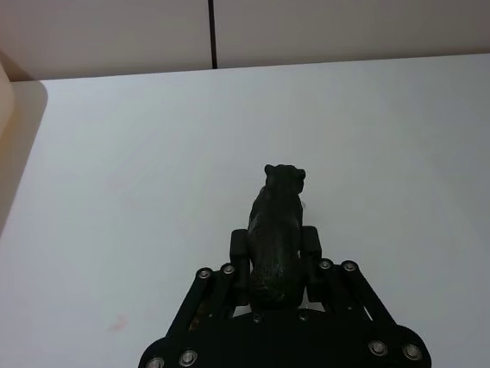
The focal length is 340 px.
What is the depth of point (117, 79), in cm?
29.6
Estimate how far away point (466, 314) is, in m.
0.18
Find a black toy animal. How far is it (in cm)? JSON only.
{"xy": [276, 215], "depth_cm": 15.8}
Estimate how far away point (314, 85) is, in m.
0.31
